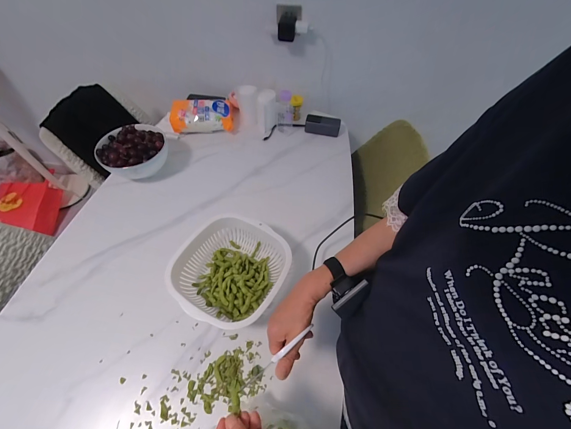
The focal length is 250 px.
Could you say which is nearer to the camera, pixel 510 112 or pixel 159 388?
pixel 510 112

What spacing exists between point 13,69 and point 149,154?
3.810 feet

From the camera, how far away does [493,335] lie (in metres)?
0.19

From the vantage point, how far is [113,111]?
39.94 inches

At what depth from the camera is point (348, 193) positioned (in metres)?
0.82

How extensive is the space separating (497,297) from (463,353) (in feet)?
0.20

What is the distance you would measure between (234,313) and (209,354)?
9.4cm

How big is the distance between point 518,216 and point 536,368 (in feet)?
0.35

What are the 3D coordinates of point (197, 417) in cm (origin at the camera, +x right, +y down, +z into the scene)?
(-16.6, 38.2, 47.6)

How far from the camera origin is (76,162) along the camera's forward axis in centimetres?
85.1

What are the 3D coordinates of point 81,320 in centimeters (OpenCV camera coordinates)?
(-45.4, 23.6, 56.1)

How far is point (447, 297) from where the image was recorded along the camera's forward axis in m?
0.23

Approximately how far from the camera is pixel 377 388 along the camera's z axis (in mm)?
297

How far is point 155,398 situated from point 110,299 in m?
0.24

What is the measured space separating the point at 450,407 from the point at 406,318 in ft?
0.26

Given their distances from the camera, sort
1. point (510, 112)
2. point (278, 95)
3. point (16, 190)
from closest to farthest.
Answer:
point (510, 112) < point (278, 95) < point (16, 190)

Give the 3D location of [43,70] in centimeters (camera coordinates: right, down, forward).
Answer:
(-122.1, -72.8, 127.3)

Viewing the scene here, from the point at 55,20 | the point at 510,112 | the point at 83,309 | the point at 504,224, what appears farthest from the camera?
the point at 55,20

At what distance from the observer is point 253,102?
95.5 centimetres

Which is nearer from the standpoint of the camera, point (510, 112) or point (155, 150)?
point (510, 112)

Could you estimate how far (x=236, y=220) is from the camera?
0.65 metres

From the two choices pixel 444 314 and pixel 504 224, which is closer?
pixel 504 224

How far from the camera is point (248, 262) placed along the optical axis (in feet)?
2.10
